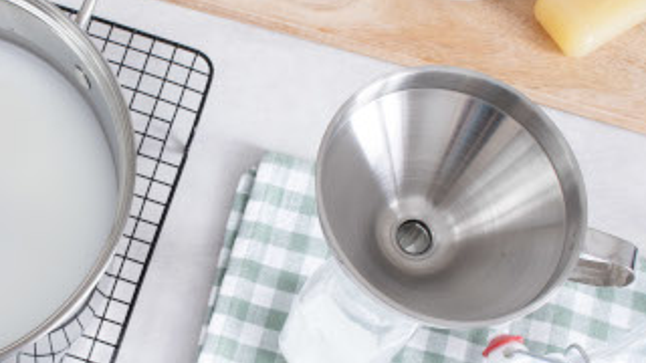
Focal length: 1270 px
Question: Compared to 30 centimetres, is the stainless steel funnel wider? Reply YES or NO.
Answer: NO

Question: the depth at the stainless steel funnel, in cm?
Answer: 69.3 centimetres

